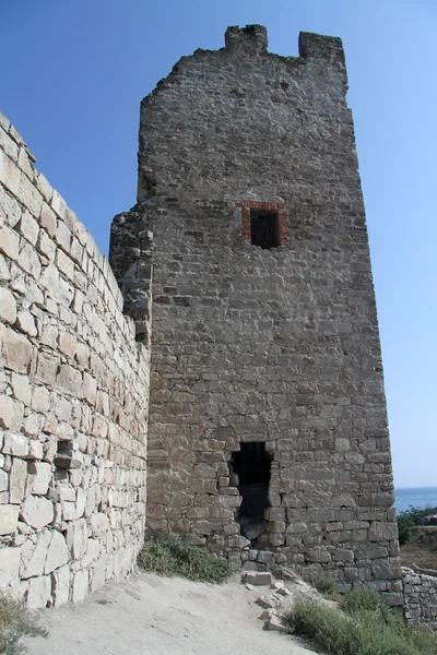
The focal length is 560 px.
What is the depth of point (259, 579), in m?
6.789
